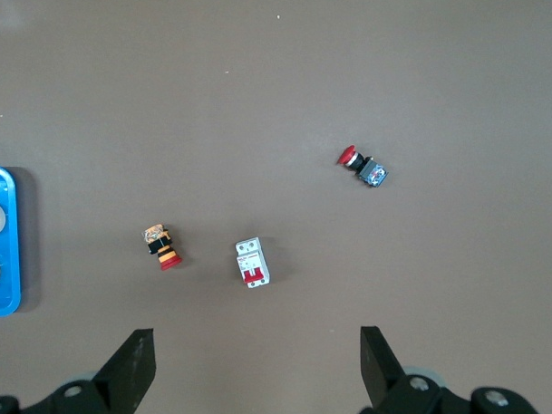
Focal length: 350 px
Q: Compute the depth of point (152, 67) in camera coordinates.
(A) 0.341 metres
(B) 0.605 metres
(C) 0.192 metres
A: (B) 0.605 metres
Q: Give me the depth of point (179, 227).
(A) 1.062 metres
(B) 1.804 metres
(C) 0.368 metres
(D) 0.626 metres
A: (D) 0.626 metres
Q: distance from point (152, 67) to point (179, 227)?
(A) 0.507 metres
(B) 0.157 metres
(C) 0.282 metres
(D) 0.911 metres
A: (C) 0.282 metres
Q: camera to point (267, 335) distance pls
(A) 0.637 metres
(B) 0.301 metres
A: (A) 0.637 metres
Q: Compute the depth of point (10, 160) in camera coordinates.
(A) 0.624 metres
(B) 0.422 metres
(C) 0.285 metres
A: (A) 0.624 metres
